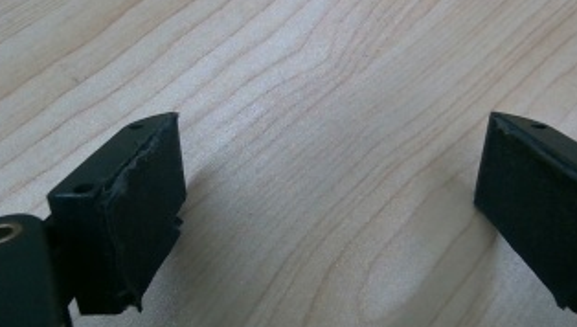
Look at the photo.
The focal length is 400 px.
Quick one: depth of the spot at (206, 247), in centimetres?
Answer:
9.8 cm.
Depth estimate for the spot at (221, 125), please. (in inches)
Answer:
4.4 in.
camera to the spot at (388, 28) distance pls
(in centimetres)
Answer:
12.2 cm.
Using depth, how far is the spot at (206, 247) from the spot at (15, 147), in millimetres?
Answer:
60 mm.
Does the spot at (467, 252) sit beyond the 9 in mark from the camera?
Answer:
No.
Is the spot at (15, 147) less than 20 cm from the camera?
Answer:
Yes.
